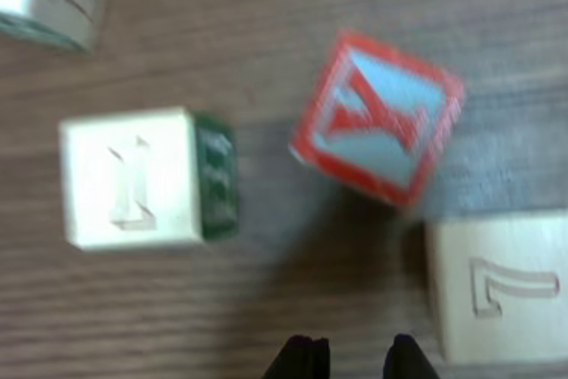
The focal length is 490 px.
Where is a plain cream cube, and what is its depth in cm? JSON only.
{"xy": [506, 256], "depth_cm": 10.2}
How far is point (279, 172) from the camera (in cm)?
13.9
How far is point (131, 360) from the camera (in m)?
0.142
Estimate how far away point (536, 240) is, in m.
0.101
